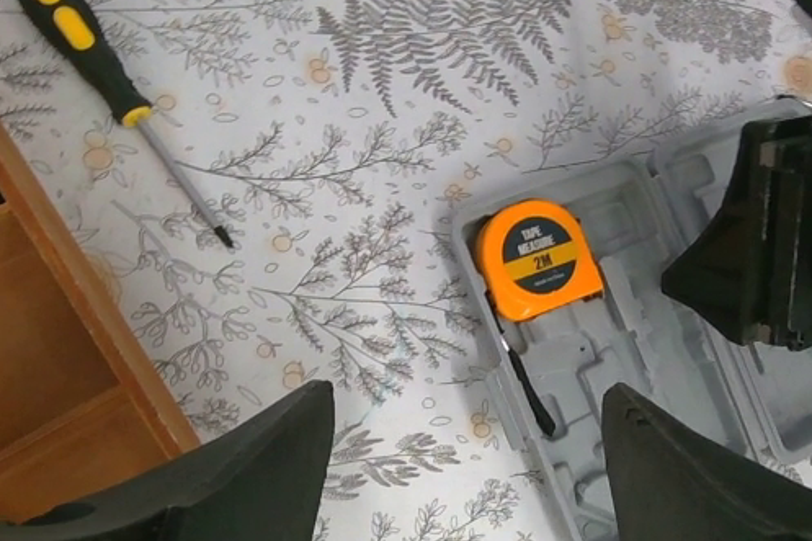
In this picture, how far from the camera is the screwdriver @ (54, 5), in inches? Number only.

11.0

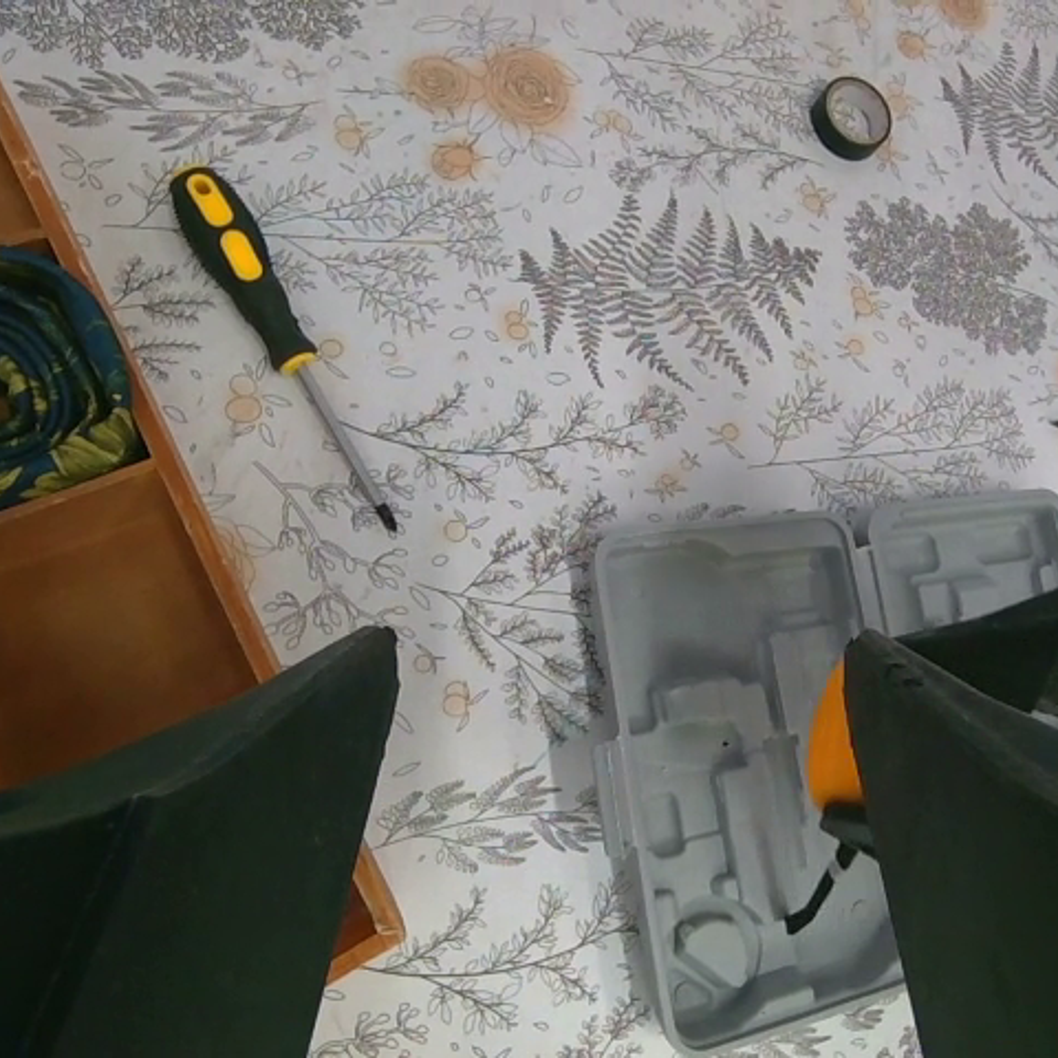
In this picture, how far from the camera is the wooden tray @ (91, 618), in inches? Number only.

11.6

